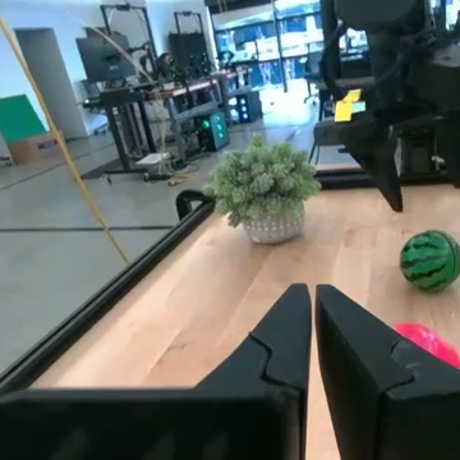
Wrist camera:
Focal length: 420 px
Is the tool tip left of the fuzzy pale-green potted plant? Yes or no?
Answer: no
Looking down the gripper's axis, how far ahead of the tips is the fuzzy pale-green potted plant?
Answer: approx. 415 mm
